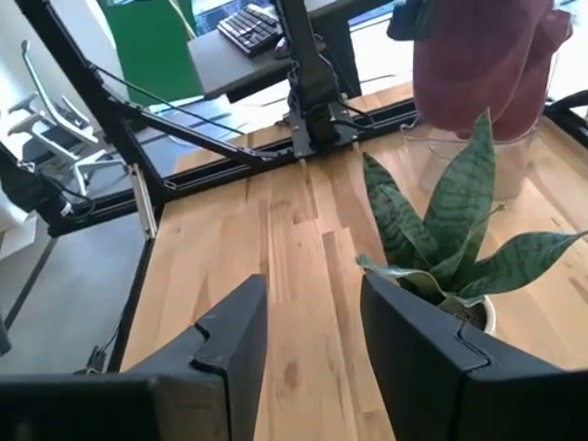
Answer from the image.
How far in front of the tool tip does the plant sit along the tool axis, ignoring sideways offset (cm)? Round it. Number only. 23
Left or right: where is the plant relative to the jaws? right
